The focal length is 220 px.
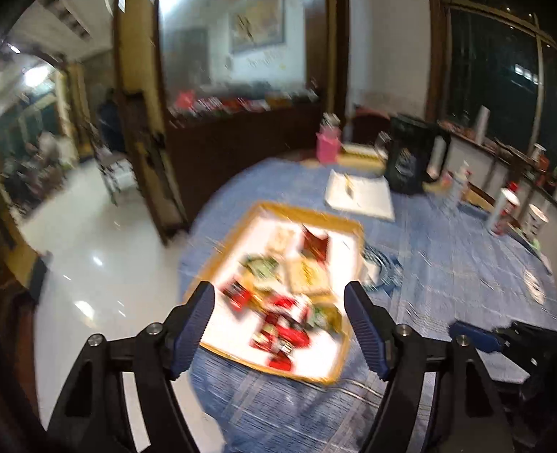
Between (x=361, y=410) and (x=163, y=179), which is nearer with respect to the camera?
(x=361, y=410)

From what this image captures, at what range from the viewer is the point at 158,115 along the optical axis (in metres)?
1.04

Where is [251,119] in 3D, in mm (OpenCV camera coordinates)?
(-179, -714, 1366)

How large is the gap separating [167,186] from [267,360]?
134.6 centimetres

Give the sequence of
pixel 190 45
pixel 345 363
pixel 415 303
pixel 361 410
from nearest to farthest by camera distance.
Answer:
pixel 361 410 < pixel 345 363 < pixel 415 303 < pixel 190 45

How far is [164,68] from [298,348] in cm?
144.2

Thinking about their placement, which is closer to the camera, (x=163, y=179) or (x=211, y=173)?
(x=163, y=179)

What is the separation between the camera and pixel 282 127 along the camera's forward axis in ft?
5.04

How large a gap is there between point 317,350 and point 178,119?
4.584ft

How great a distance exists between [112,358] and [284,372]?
0.24 meters

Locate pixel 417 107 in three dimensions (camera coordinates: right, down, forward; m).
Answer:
(1.117, -0.959, 1.345)

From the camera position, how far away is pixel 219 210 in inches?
22.01

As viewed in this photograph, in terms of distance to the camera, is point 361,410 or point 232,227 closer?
point 361,410

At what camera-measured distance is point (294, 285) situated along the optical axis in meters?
0.34

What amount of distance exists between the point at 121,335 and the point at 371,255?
4.444 ft

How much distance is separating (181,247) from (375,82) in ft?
6.89

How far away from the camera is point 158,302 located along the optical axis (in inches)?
45.35

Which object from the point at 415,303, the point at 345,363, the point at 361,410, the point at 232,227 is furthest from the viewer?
the point at 232,227

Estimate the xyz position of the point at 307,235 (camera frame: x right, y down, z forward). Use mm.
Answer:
(50, 16, 386)

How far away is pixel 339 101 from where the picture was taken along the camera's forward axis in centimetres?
169.7

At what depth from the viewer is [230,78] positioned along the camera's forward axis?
1.30 metres

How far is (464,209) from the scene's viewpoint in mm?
527

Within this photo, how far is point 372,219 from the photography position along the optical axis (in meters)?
0.50
